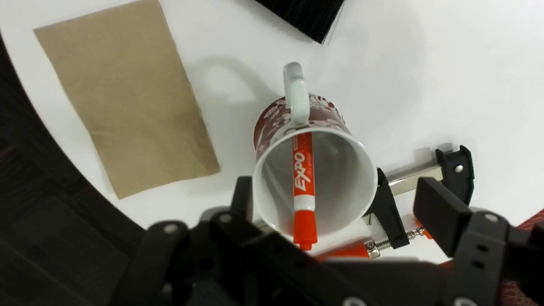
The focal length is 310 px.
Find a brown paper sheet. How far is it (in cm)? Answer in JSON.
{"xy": [110, 48], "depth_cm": 26.2}
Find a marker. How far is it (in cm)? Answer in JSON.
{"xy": [304, 233], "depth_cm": 22.7}
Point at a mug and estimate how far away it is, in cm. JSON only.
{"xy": [301, 113], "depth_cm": 20.8}
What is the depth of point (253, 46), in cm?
26.7
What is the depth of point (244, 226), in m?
0.111
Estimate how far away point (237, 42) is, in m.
0.265
